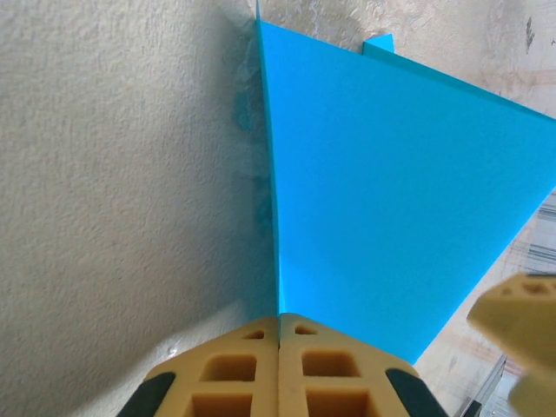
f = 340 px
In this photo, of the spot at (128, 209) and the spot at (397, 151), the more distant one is the spot at (397, 151).
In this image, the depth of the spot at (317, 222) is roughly 11 cm.
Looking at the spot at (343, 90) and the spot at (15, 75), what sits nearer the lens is the spot at (15, 75).
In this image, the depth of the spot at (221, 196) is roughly 9 cm.
